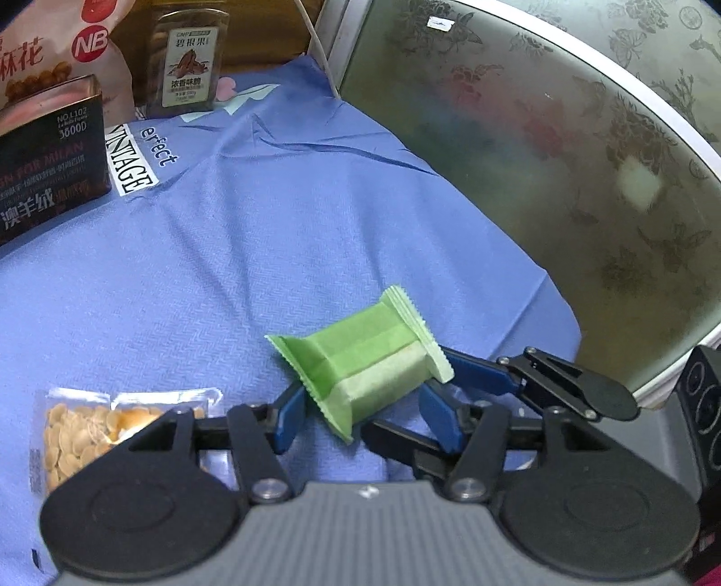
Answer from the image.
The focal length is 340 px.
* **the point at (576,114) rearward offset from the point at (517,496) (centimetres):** 24
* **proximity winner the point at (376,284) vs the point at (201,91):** point at (376,284)
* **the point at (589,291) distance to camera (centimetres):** 39
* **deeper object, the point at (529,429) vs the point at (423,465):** point at (423,465)
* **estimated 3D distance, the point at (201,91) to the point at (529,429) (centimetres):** 44
